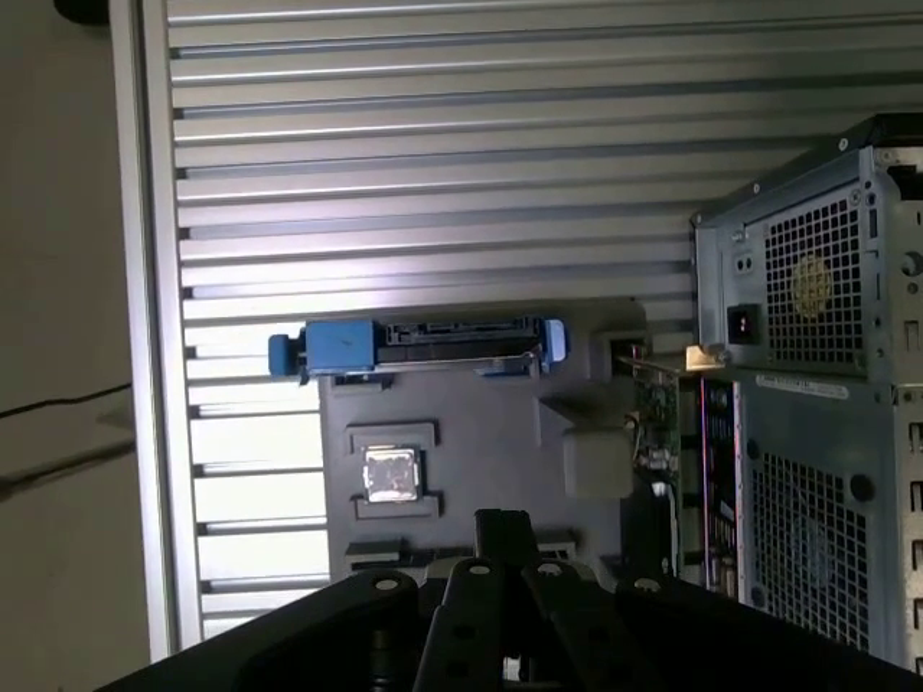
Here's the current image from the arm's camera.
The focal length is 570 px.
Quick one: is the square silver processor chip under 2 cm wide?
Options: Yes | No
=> No
